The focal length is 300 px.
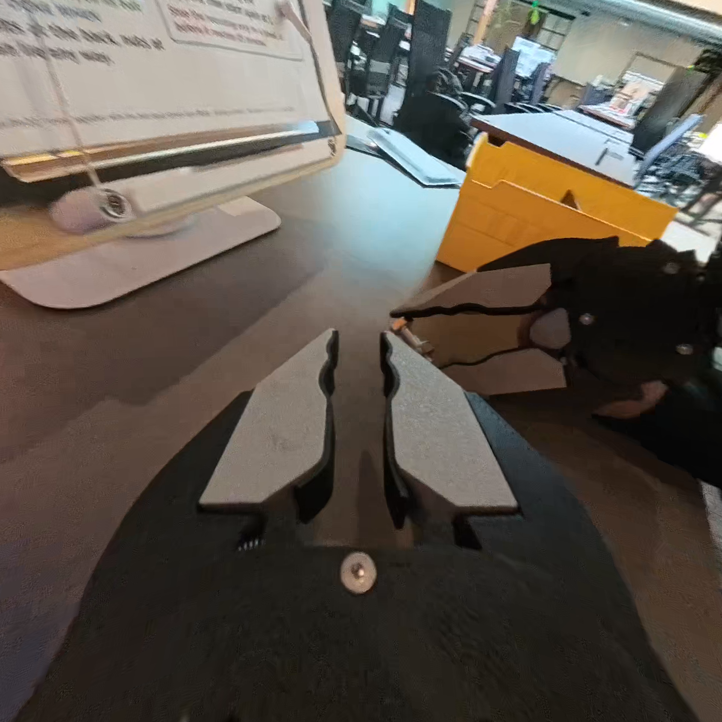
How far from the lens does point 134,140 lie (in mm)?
150

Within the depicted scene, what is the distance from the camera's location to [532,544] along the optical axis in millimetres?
57

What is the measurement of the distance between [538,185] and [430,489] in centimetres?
52.2

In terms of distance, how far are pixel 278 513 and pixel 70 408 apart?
170 mm

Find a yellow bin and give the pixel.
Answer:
[547,211]

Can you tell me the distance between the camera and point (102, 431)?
0.160 m

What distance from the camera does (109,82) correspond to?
14.1 centimetres

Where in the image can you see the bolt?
(407, 333)

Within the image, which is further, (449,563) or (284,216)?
(284,216)

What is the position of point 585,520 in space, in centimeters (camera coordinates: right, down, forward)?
(4.5, 3.2, 6.1)

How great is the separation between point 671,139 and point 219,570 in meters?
4.520

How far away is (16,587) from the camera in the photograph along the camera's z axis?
0.117m

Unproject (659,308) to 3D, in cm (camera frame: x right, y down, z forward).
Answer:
(15.0, -2.6, 15.2)

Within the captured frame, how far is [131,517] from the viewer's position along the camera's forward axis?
62mm

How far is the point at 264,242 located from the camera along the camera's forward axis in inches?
12.06

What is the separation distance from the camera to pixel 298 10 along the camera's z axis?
0.778ft

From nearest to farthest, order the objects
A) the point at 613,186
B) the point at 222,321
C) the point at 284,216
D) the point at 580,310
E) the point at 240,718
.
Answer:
the point at 240,718 → the point at 580,310 → the point at 222,321 → the point at 284,216 → the point at 613,186

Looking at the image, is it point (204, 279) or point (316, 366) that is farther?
point (204, 279)

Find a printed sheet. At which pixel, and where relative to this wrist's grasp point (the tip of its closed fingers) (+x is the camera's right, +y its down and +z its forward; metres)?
(156, 78), offset (-0.105, -0.131, 0.004)

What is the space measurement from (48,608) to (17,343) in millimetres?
147
